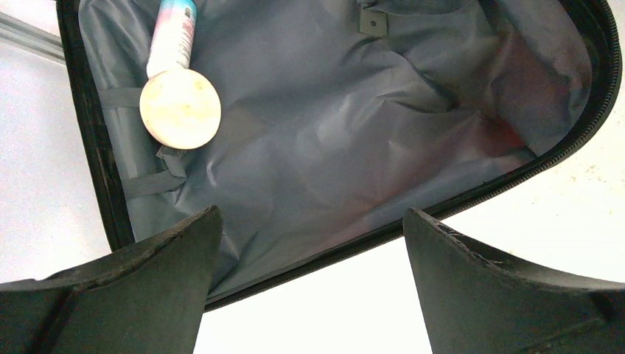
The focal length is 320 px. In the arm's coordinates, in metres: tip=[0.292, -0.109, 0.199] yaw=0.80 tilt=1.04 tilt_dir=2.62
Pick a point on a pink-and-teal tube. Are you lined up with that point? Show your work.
Pink-and-teal tube: pixel (173, 37)
Where the gripper would land if lowered vertically: (357, 214)
Offset right in the image: about -0.230 m
Offset up in the image: about 0.208 m
Image right, in the arm's axes = (cos(yaw), sin(yaw)) = (cos(0.80), sin(0.80)) = (0.697, 0.717)
Image up, in the arm's axes = (-sin(yaw), cos(yaw)) = (-0.717, 0.697)
Move = offset right * image right + offset up * image up = -0.230 * (0.697, 0.717) + 0.208 * (-0.717, 0.697) = (-0.309, -0.020) m
Goal = tip + move = (0.292, -0.109) + (-0.309, -0.020) = (-0.017, -0.129) m
Length of the move = sqrt((-0.309)^2 + (-0.020)^2) = 0.310 m
Lined up (within 0.02 m)? 0.310 >= 0.02, so no
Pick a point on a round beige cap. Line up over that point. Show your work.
Round beige cap: pixel (179, 109)
Where the gripper would land if lowered vertically: (357, 214)
Offset right in the image: about -0.208 m
Offset up in the image: about 0.115 m
Image right, in the arm's axes = (cos(yaw), sin(yaw)) = (cos(0.80), sin(0.80)) = (0.697, 0.717)
Image up, in the arm's axes = (-sin(yaw), cos(yaw)) = (-0.717, 0.697)
Move = offset right * image right + offset up * image up = -0.208 * (0.697, 0.717) + 0.115 * (-0.717, 0.697) = (-0.227, -0.069) m
Goal = tip + move = (0.292, -0.109) + (-0.227, -0.069) = (0.065, -0.178) m
Length of the move = sqrt((-0.227)^2 + (-0.069)^2) = 0.237 m
Lined up before the move (within 0.02 m)? 0.237 >= 0.02, so no
